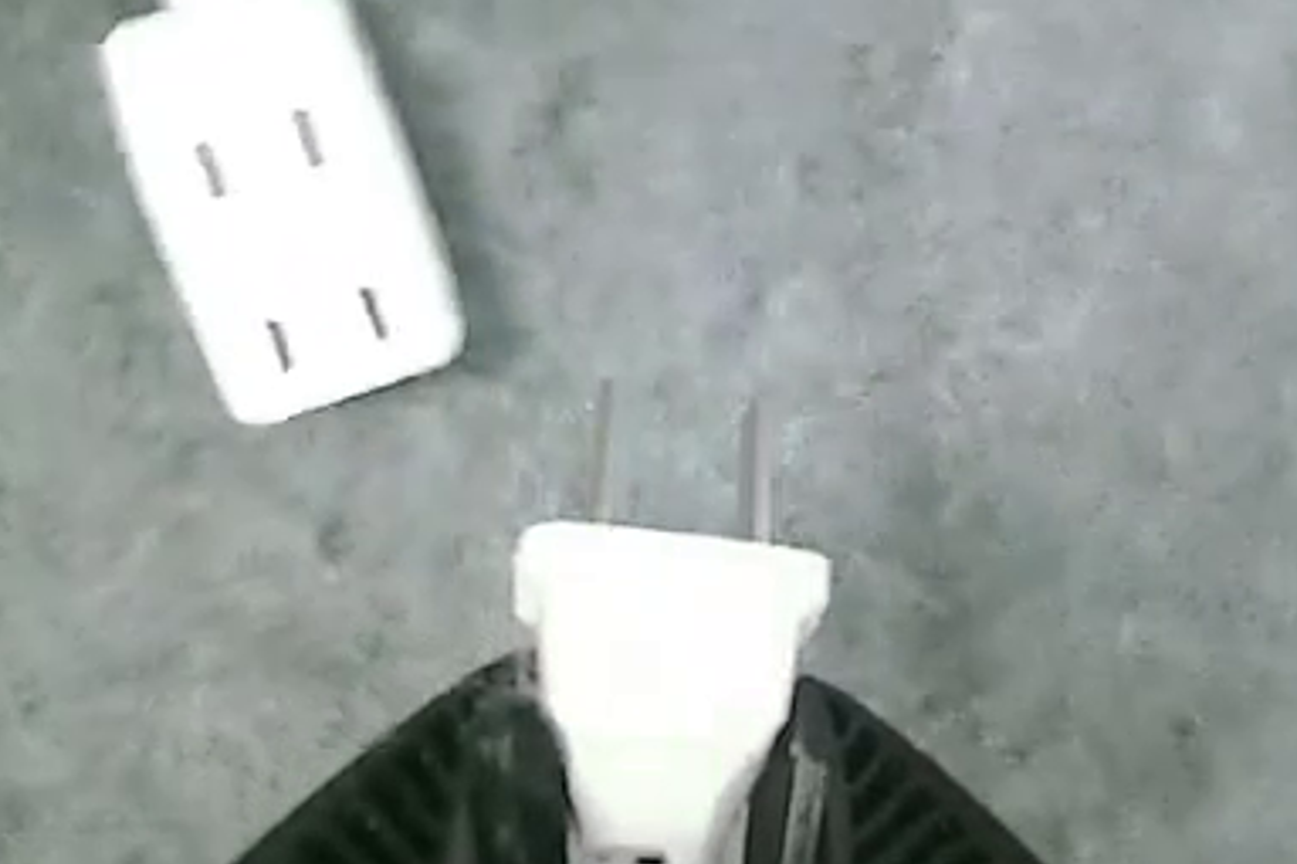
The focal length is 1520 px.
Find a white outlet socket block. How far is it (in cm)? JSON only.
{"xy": [282, 208], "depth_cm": 18.3}
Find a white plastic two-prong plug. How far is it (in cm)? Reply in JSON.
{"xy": [665, 631], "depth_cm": 12.0}
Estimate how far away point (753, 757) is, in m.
0.12
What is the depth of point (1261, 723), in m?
0.25
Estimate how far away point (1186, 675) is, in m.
0.25
